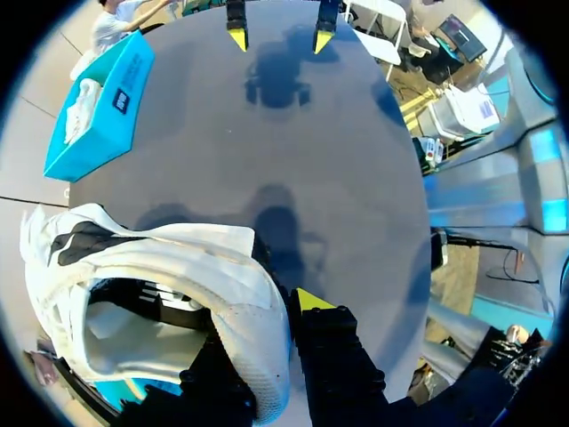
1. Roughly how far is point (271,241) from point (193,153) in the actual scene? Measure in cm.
about 21.9 cm
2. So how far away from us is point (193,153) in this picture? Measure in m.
about 0.311 m
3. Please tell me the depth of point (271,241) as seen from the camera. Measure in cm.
about 31.3 cm
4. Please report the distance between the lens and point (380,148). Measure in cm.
about 33.0 cm
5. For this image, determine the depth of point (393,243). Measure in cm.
about 32.5 cm
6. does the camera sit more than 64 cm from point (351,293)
no
